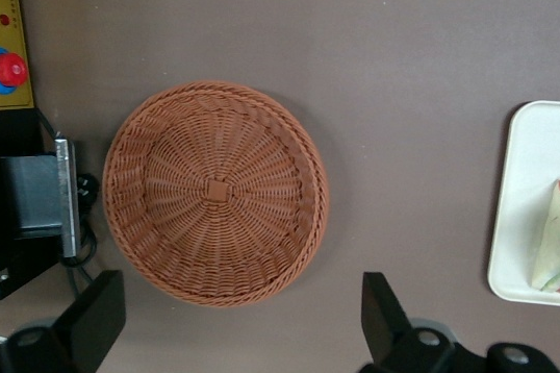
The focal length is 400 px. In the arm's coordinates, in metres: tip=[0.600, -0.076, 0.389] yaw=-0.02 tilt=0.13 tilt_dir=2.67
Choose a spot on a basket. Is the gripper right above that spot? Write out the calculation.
Basket: pixel (217, 193)
Going straight down, the gripper lands at: (297, 156)
Error right in the picture ~ -0.110 m
Error up in the picture ~ -0.052 m
Picture right, in the arm's axes = (cos(yaw), sin(yaw)) = (cos(-0.02), sin(-0.02)) = (1.000, -0.020)
Picture up, in the arm's axes = (-sin(yaw), cos(yaw)) = (0.020, 1.000)
Move = error right * picture right + error up * picture up = -0.110 * (1.000, -0.020) + (-0.052) * (0.020, 1.000) = (-0.111, -0.050) m
Goal = tip + move = (0.600, -0.076) + (-0.111, -0.050) = (0.489, -0.126) m
Length of the move = sqrt((-0.111)**2 + (-0.050)**2) = 0.122 m
Lined up (within 0.02 m)? 0.122 >= 0.02, so no
